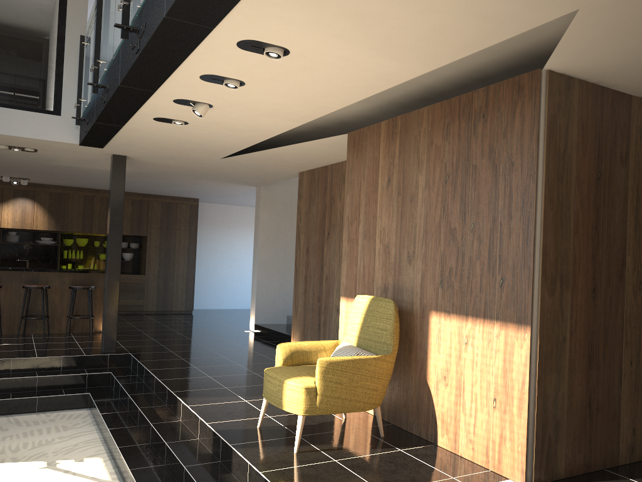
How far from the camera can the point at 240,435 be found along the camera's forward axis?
4319 mm

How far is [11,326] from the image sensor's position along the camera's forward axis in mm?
8735

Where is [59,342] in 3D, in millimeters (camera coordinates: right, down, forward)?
(-3829, 1379, 8133)

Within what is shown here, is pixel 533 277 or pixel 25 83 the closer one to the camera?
pixel 533 277

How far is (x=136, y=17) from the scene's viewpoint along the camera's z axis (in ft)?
11.6

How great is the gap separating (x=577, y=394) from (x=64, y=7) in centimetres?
709

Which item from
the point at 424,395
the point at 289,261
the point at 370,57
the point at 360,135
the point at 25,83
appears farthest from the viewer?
the point at 25,83

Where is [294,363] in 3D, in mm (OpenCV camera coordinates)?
(-223, 962, 4650)

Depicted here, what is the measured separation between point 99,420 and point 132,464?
160cm

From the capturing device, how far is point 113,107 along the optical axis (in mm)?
5006

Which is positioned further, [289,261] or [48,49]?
[48,49]

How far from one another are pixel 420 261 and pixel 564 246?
1186mm

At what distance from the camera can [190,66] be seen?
3870 mm

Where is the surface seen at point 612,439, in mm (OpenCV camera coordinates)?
(2078, 1361, 3966)

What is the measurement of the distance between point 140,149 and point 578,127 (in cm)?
525

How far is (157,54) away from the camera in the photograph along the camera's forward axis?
363cm

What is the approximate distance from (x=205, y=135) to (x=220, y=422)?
3113 mm

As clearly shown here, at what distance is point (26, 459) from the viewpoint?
5072 millimetres

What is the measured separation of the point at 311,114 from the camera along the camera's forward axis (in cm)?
502

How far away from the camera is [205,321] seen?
38.1 feet

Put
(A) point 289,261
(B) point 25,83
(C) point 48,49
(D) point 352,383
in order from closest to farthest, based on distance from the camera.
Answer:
(D) point 352,383 < (A) point 289,261 < (C) point 48,49 < (B) point 25,83

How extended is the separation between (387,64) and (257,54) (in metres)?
0.85

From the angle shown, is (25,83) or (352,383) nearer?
(352,383)
